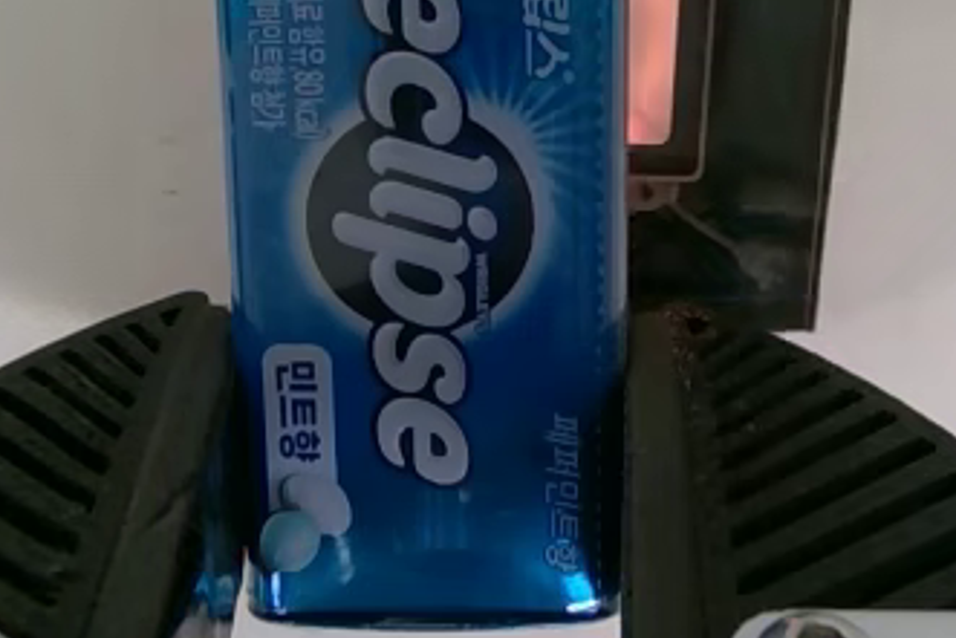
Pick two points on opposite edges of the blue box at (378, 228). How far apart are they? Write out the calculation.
Physical size ≈ 3.7 cm
Edge pixels: (231, 232), (621, 223)
Apparent size = √((621 - 231)² + (232 - 223)²) = 390 px
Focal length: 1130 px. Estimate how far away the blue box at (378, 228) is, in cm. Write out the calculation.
Depth = focal length · physical size / apparent size = 1130 · 3.7 / 390 = 10.7 cm
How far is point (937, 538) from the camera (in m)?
0.083
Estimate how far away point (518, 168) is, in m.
0.106
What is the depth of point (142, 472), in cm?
9.3
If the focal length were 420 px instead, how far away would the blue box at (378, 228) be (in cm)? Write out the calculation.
Depth = focal length · physical size / apparent size = 420 · 3.7 / 390 = 4.0 cm
